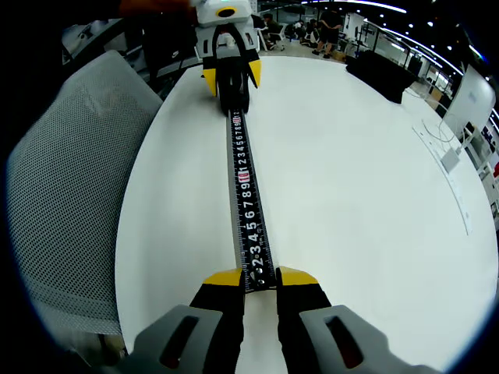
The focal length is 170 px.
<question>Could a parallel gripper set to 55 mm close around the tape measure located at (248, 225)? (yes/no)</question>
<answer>yes</answer>
